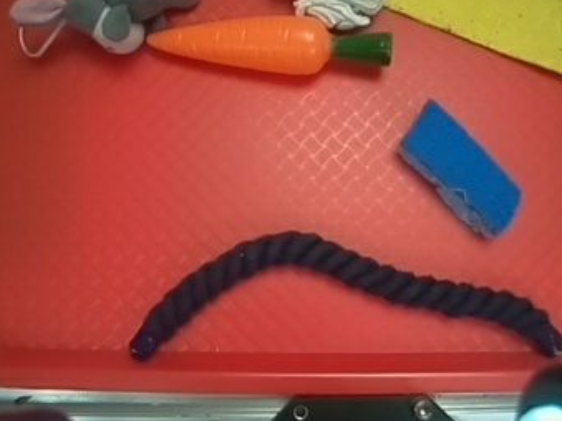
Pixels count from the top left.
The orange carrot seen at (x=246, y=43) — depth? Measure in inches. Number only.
11.1
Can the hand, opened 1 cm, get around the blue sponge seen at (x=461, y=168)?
no
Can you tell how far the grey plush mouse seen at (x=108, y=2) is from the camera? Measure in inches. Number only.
11.0
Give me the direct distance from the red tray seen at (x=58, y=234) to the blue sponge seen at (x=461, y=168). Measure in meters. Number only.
0.216
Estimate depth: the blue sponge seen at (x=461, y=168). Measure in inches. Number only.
10.9
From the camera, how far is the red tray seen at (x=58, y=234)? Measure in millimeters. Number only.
292
